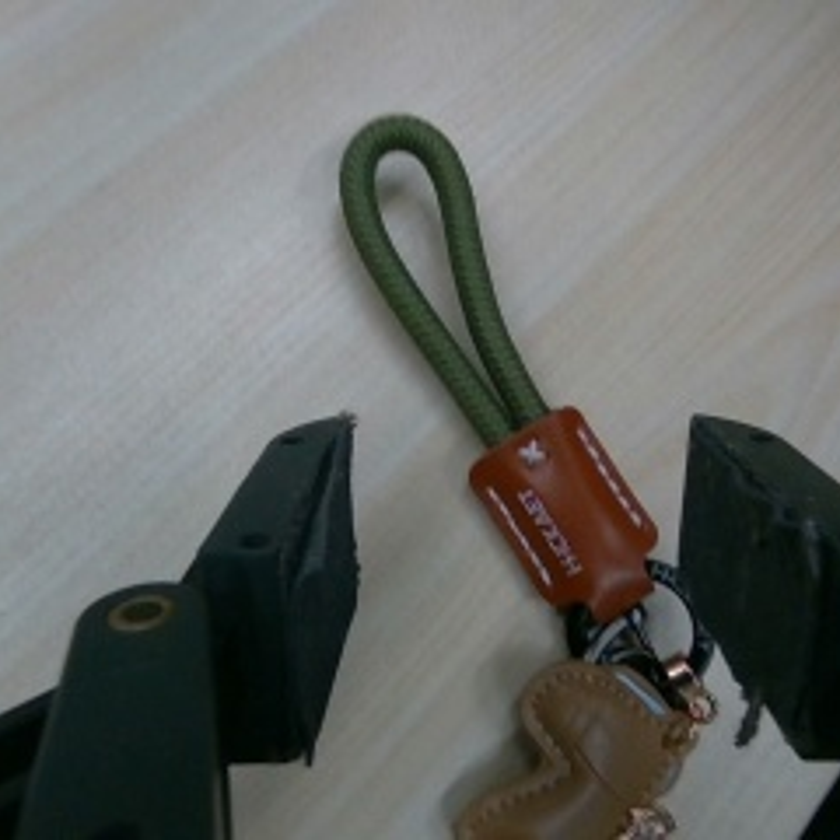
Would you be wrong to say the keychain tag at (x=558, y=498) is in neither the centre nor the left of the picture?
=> No.
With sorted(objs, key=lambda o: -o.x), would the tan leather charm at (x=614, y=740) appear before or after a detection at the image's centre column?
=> Before.
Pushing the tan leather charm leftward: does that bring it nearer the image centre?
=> Yes.
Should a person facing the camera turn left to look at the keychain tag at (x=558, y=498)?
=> Yes.
